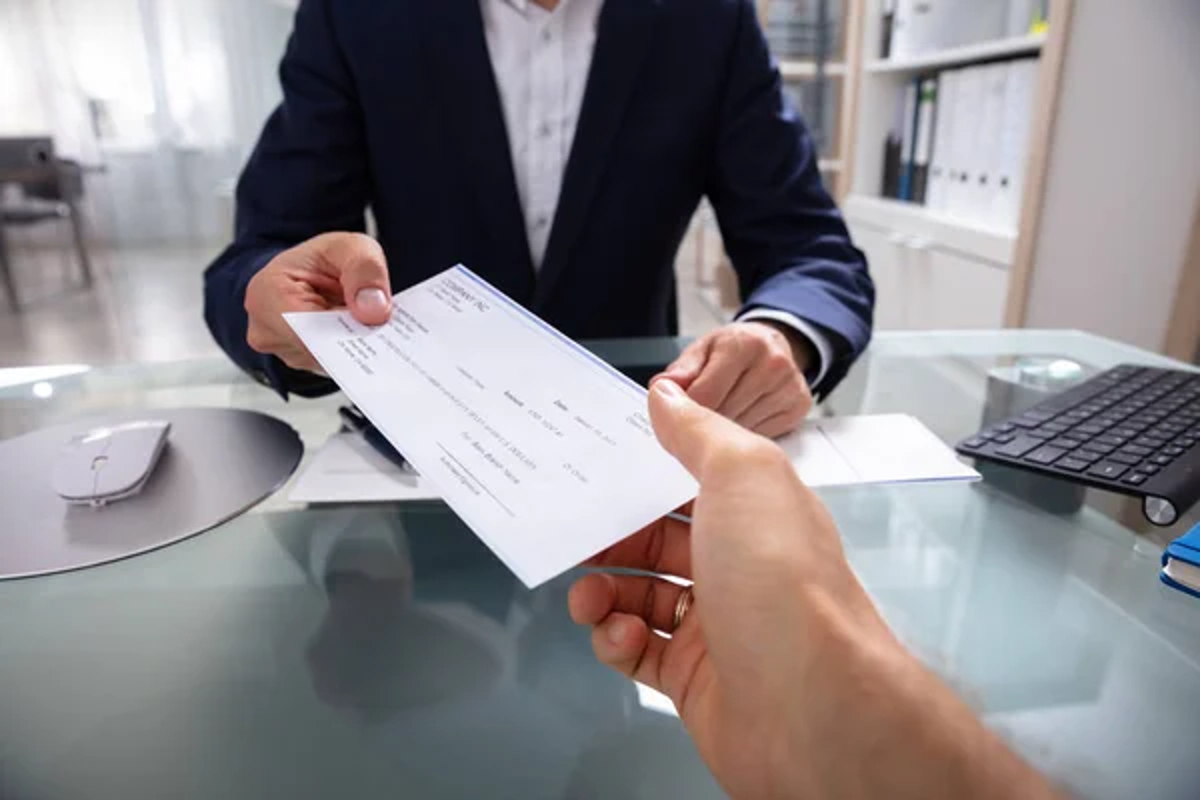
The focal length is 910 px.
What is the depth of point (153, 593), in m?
0.613
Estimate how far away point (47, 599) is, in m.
0.600
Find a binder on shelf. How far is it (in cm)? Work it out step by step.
Pixel: (1015, 141)
Endpoints: (1005, 229), (1025, 59)
Span in pixels = √((1025 − 1005)² + (229 − 59)²) = 171 px
True span ≈ 32.0 cm
Depth = focal length × true span ÷ span in pixels = 910 × 32.0 ÷ 171 = 170.3 cm
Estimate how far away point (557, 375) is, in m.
0.594
